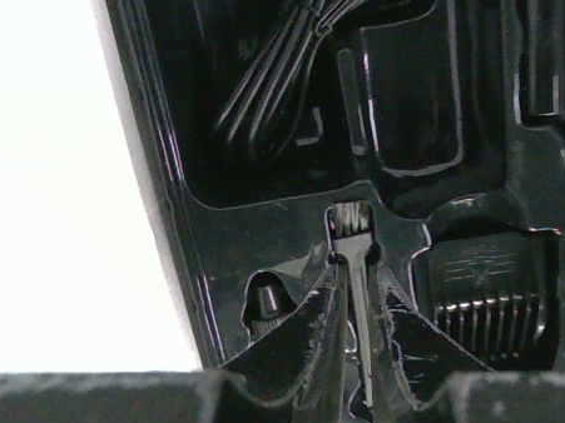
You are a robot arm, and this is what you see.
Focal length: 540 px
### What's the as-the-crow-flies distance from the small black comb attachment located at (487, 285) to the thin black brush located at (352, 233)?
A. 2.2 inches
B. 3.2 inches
A. 2.2 inches

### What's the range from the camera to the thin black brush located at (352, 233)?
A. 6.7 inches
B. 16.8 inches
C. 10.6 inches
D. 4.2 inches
A. 6.7 inches

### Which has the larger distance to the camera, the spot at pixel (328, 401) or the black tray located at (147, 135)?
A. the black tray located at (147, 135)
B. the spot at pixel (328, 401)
A. the black tray located at (147, 135)

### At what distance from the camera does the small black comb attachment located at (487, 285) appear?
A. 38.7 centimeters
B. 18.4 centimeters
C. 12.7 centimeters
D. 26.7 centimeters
B. 18.4 centimeters

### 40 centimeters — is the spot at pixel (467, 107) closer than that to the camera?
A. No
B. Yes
B. Yes

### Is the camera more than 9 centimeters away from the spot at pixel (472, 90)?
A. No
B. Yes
B. Yes

